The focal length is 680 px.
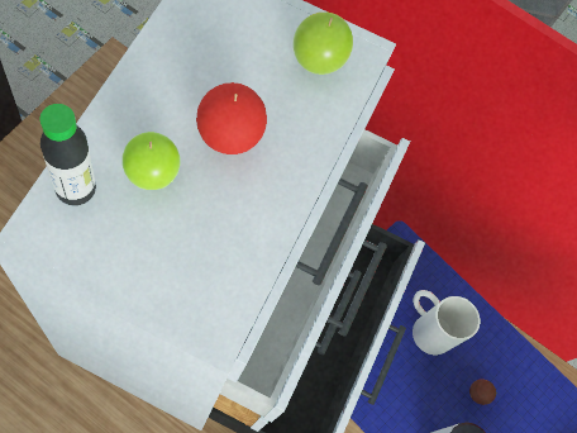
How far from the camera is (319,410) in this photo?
111.4 centimetres

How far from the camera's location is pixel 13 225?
2.219 ft

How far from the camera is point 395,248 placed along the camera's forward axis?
1205mm

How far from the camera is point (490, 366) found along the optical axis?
1.217 metres

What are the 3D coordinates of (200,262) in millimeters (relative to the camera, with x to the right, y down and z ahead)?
(-91, 48, 696)

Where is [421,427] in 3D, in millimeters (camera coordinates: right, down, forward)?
(225, 355, 1150)

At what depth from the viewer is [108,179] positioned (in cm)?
71.6

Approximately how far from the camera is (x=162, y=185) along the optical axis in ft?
2.277

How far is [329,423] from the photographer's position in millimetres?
1041

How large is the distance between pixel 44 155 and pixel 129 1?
179.8 centimetres

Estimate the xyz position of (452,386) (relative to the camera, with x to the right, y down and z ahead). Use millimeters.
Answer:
(282, 295, 1189)

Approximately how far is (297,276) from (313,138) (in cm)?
24.5

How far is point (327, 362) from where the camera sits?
45.28 inches

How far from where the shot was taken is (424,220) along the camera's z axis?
1839 millimetres
